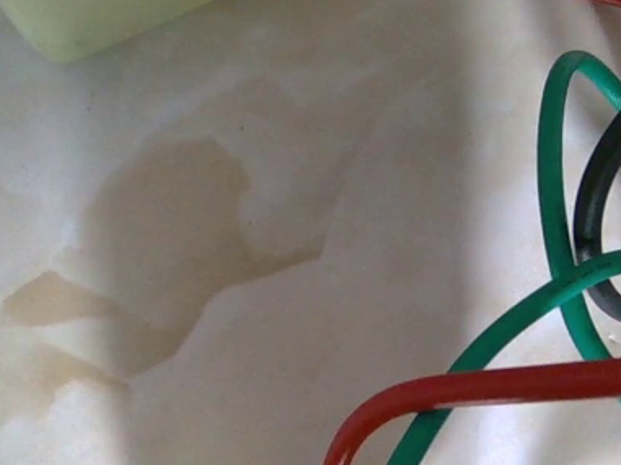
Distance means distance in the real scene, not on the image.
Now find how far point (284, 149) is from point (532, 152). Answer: around 4.1 centimeters
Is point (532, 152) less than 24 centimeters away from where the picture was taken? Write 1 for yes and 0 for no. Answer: 1
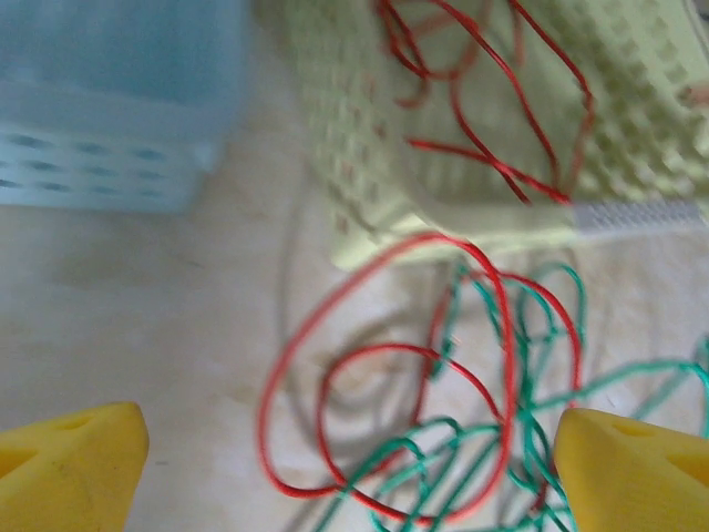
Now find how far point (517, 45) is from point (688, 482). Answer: around 30.8 centimeters
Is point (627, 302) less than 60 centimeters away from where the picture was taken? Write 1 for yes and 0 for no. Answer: 1
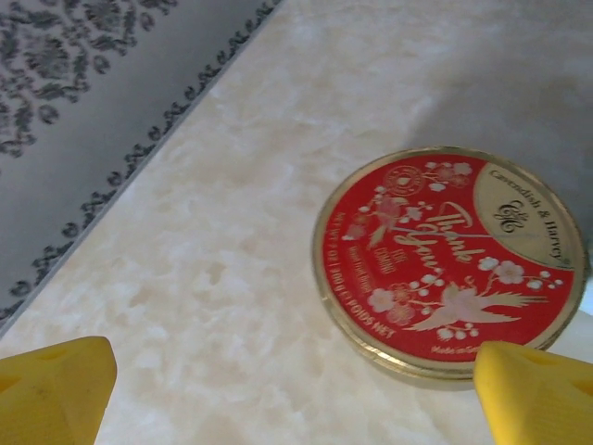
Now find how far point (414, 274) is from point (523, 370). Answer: around 6.2 centimeters
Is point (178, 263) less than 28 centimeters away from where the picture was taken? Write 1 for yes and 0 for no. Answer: 1
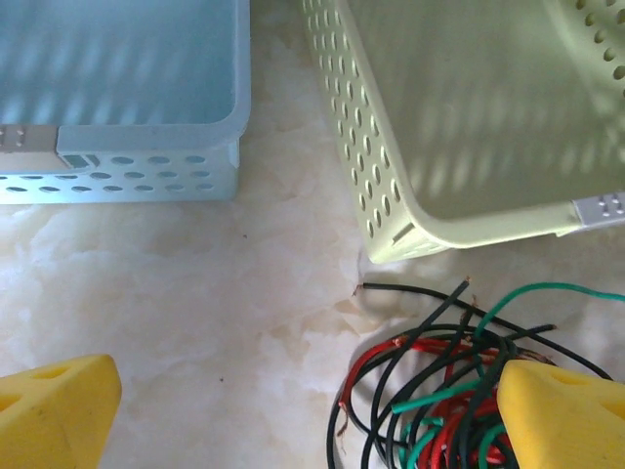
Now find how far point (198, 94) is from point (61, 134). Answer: around 11.7 centimeters
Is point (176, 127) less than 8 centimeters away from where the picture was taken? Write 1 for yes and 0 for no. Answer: 0
